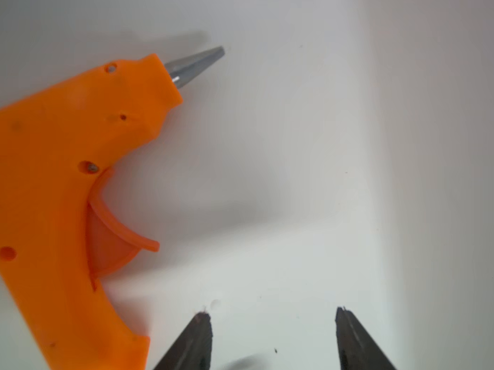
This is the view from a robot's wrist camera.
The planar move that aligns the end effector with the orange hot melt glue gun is 8 cm to the left and 5 cm up.
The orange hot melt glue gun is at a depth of 8 cm.
